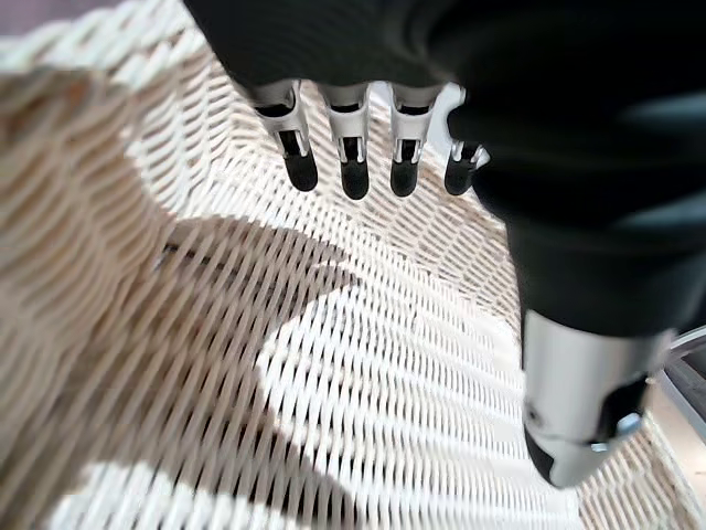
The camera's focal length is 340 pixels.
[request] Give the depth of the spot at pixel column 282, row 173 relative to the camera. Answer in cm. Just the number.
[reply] 21.8
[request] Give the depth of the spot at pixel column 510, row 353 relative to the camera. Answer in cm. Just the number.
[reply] 28.6
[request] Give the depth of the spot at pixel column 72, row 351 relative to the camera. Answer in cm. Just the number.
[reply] 10.5
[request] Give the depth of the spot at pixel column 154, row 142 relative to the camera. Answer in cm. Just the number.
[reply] 12.1
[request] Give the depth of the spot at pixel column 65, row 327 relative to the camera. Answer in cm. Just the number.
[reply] 9.8
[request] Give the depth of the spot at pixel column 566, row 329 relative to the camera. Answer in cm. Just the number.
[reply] 6.0
